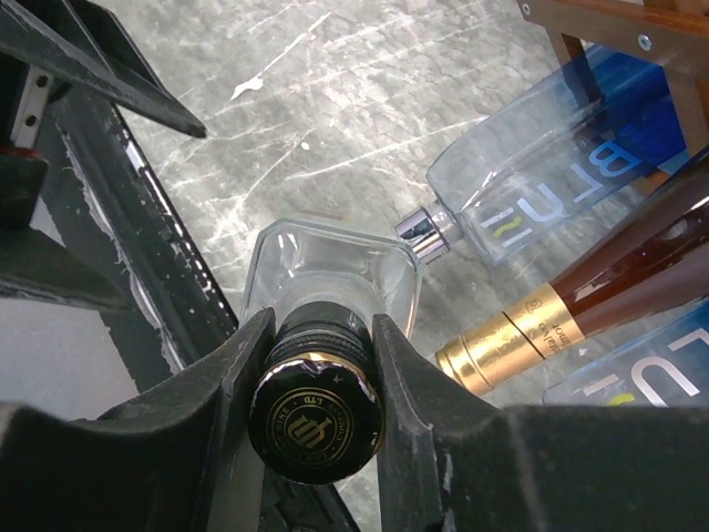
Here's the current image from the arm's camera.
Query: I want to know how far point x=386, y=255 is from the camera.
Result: About 18.1 cm.
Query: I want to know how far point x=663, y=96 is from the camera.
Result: About 26.2 cm.
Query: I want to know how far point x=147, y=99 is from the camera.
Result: About 18.4 cm.
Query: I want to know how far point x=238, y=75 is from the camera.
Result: About 43.4 cm.
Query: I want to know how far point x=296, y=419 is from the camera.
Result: About 9.9 cm.
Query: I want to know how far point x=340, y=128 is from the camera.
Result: About 40.0 cm.
